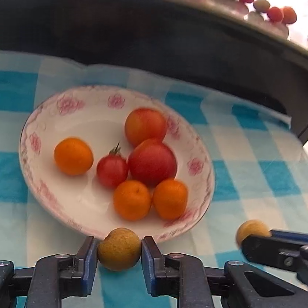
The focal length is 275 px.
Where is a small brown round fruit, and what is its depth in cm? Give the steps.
Position in the image: (119, 245)
Opposite edges: (119, 227), (119, 271)
Span in the image = 271 - 227 = 44 px
Physical span ≈ 2.4 cm
Depth = focal length · physical span / span in the image = 275 · 2.4 / 44 = 15.0 cm
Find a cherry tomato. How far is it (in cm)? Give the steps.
Position in the image: (111, 170)
Opposite edges: (99, 181), (125, 159)
Span in the image = √((125 - 99)² + (181 - 159)²) = 34 px
Physical span ≈ 3.0 cm
Depth = focal length · physical span / span in the image = 275 · 3.0 / 34 = 24.3 cm
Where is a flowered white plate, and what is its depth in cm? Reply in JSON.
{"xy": [37, 167], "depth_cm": 23.0}
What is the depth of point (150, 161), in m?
0.239
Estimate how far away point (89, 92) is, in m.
0.290
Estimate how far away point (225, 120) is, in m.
0.368
